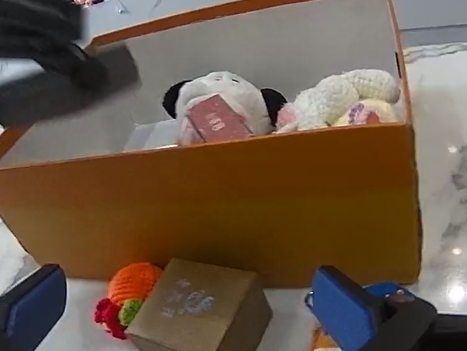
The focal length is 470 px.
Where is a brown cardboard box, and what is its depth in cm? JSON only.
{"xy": [202, 317], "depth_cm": 23.6}
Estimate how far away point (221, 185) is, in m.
0.240
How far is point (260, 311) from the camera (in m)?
0.255
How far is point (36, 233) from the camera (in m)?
0.331
